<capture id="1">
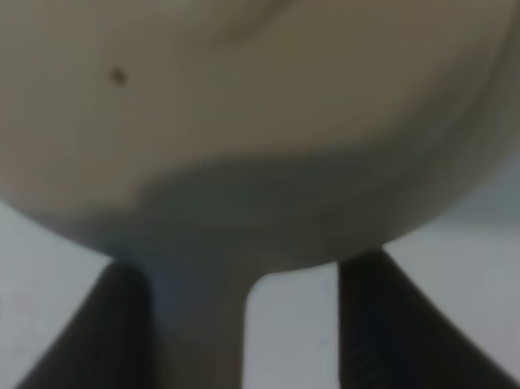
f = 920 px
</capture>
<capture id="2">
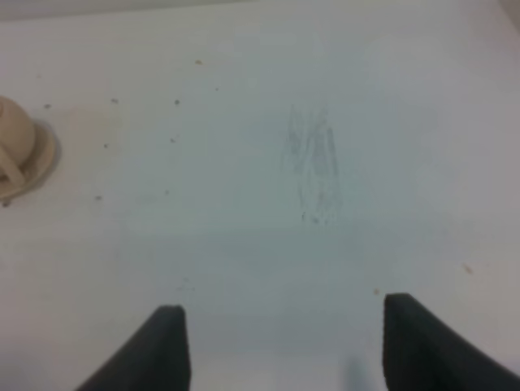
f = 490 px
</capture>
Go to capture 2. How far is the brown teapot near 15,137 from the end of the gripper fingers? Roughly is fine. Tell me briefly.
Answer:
About 35 cm.
